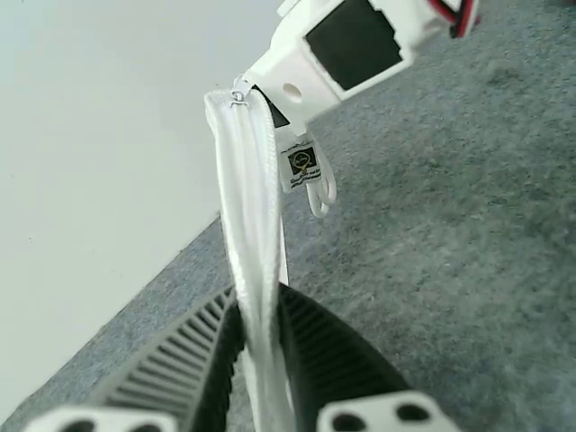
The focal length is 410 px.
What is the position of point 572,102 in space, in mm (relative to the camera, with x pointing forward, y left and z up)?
(320, -225, 90)

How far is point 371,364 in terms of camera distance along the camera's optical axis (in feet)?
0.296

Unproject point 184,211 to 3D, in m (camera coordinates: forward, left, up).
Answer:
(0.553, 0.140, 0.008)

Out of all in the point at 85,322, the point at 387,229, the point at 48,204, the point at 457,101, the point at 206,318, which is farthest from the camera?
the point at 85,322

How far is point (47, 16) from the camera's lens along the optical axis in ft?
1.268

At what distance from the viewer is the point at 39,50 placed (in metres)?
0.393

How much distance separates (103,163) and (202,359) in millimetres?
430

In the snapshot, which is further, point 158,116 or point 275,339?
point 158,116

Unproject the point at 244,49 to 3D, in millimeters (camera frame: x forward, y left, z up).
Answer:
(532, 55, 219)

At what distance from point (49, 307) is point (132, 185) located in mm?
172

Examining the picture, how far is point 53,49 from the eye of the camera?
1.312 ft

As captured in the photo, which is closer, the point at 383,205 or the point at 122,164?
the point at 383,205

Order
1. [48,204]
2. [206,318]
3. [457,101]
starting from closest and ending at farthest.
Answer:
[206,318] → [457,101] → [48,204]

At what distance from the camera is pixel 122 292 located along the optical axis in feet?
1.747

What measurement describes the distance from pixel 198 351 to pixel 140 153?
43.8cm

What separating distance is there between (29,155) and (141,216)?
0.465ft

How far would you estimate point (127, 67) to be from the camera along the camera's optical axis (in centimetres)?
45.0

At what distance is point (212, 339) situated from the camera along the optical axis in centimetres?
10.0

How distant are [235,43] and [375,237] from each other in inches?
13.29

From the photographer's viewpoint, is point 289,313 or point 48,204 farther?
point 48,204

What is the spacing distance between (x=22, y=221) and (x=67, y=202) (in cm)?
4.8

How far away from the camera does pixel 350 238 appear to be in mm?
336

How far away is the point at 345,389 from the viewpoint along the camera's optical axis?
0.277 feet
